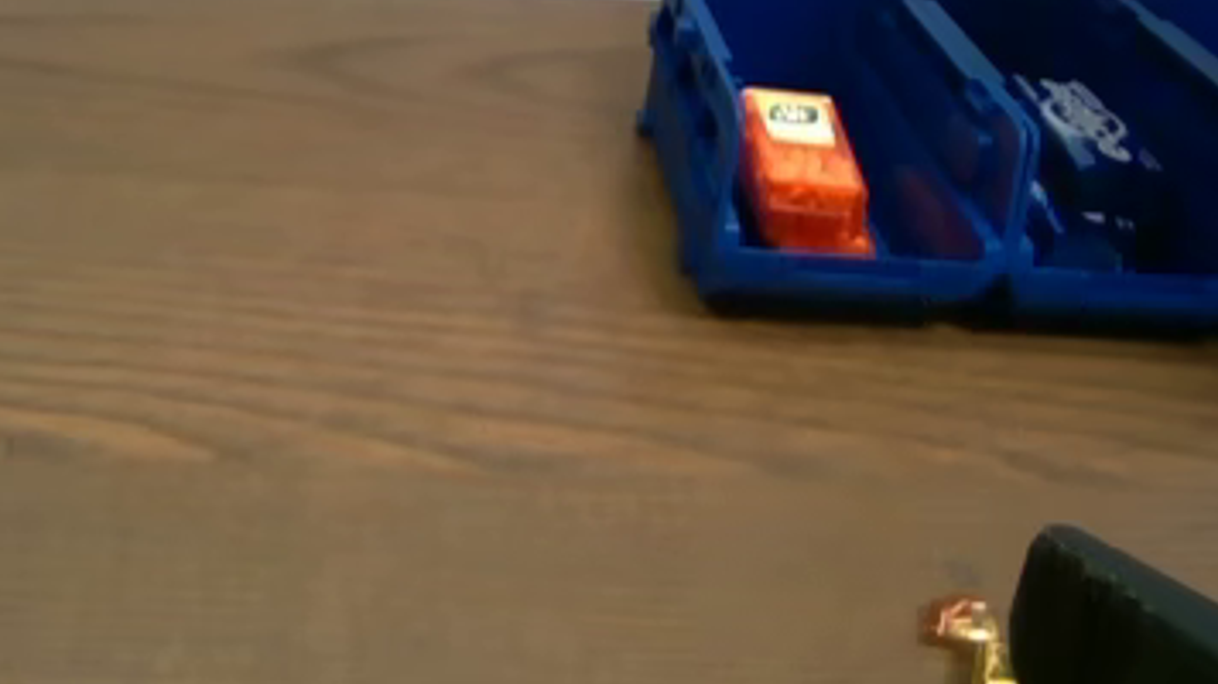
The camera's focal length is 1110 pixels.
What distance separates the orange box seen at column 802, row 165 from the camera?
397mm or so.

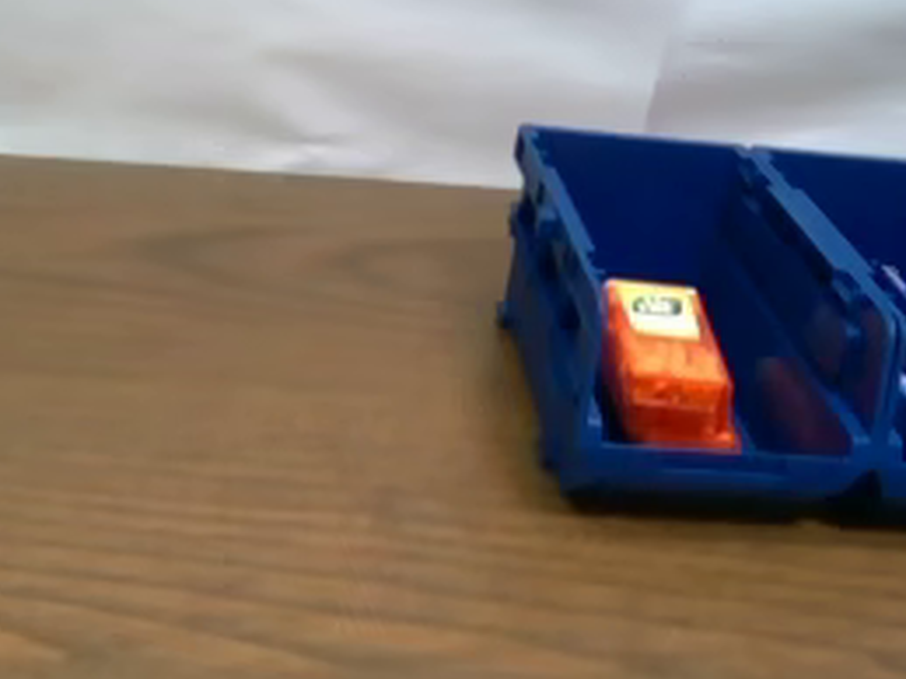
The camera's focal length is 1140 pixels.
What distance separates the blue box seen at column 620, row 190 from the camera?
485mm or so.

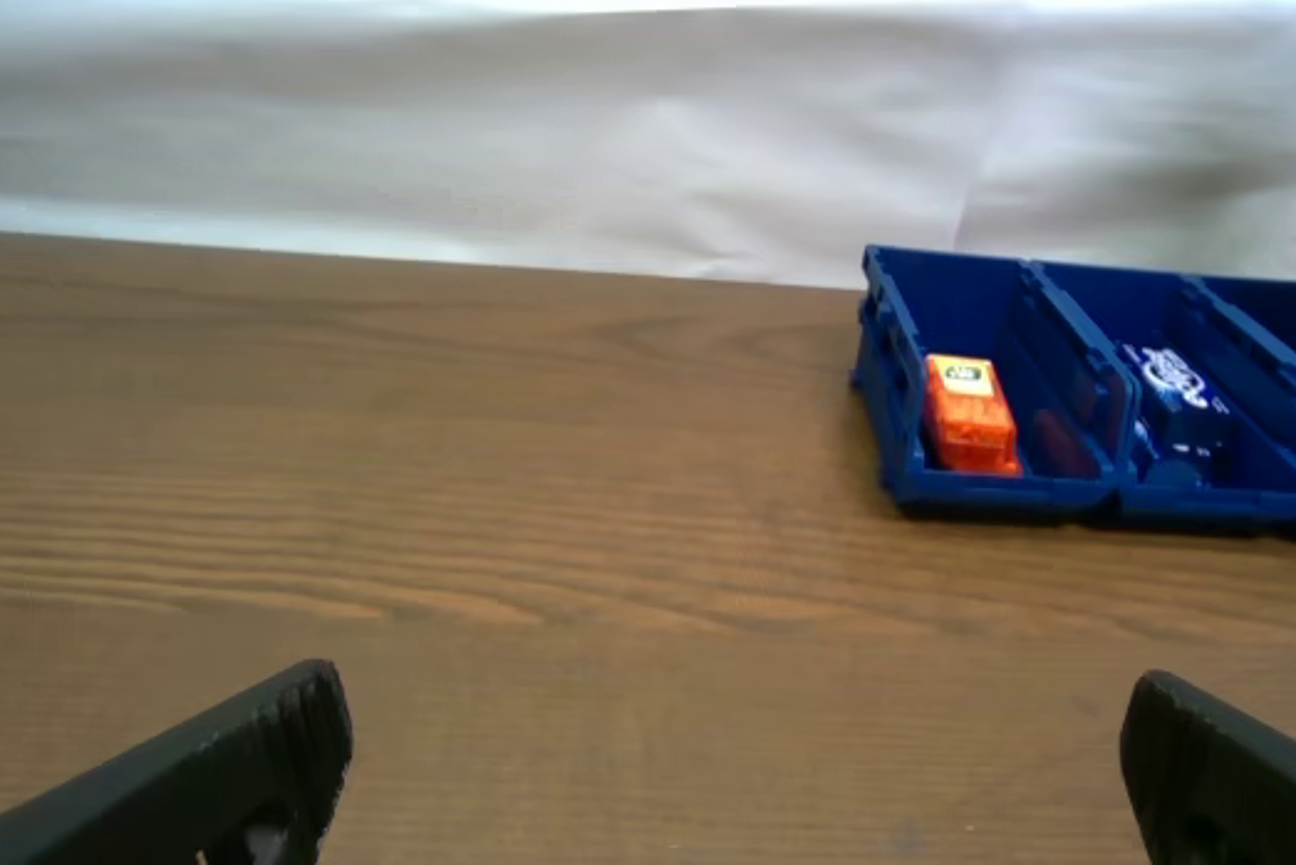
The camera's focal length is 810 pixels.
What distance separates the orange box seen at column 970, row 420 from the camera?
393mm or so.

